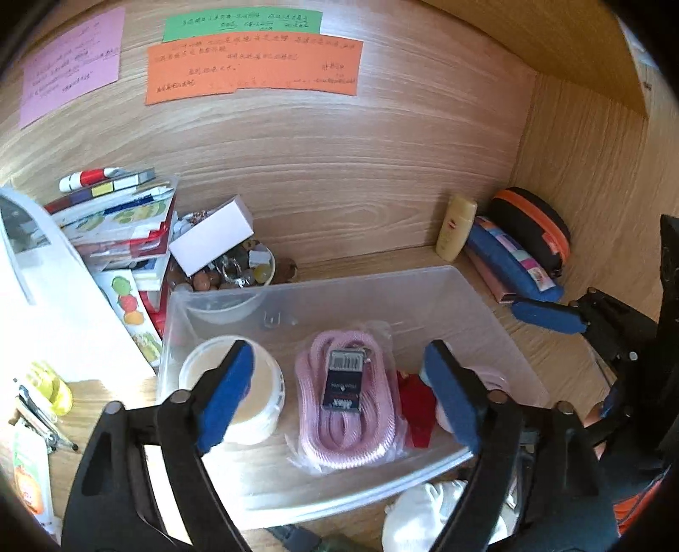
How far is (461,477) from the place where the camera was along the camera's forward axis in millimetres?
148

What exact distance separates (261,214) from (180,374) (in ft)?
0.629

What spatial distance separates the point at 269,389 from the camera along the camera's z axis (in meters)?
0.137

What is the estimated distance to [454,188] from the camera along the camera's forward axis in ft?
1.152

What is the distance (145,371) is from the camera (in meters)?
0.181

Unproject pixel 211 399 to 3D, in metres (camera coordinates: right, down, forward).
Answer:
(-0.042, 0.041, 0.071)

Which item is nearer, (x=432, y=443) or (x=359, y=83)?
(x=432, y=443)

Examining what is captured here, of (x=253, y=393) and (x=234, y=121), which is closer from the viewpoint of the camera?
(x=253, y=393)

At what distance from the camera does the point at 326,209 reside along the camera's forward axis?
0.301 metres

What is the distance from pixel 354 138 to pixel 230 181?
13.8 centimetres

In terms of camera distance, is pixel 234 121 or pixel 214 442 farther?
pixel 234 121

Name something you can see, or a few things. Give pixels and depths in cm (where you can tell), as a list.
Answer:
- pink cord packet (347,408)
- red pouch (417,412): 17.6 cm
- clear plastic bin (297,288)
- white round tub (259,408): 12.8 cm

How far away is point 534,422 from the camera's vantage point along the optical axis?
0.197 feet

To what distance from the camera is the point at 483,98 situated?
259 mm

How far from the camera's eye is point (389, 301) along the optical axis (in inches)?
9.57

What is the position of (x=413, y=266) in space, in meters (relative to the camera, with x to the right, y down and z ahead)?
(0.103, -0.012, 0.358)

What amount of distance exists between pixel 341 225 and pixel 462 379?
0.265m

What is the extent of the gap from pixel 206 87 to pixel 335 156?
15.5 cm
